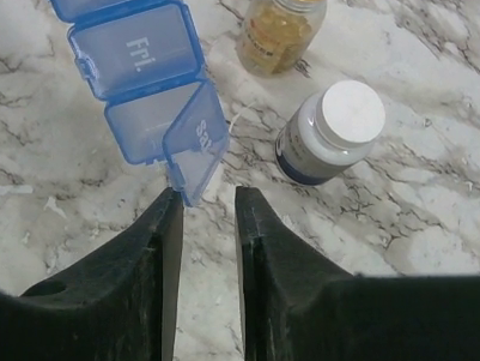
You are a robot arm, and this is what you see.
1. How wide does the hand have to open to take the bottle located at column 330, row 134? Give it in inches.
1.8 in or so.
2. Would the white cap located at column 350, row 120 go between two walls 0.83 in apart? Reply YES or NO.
NO.
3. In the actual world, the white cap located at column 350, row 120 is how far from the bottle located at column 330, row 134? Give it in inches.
0.5 in
